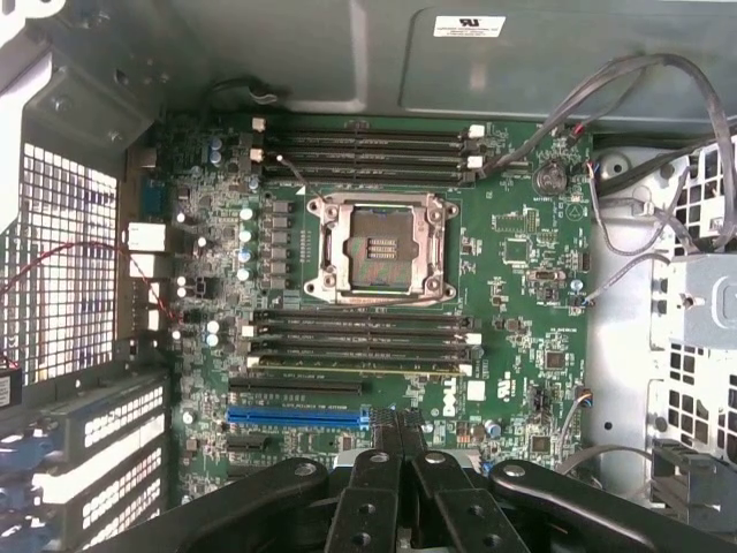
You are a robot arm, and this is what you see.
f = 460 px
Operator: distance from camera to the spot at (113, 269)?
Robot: 28.0 centimeters.
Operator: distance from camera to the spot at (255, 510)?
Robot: 8.8 centimeters.
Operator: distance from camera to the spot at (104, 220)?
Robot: 27.0 centimeters.
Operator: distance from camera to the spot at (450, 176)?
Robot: 31.3 centimeters.
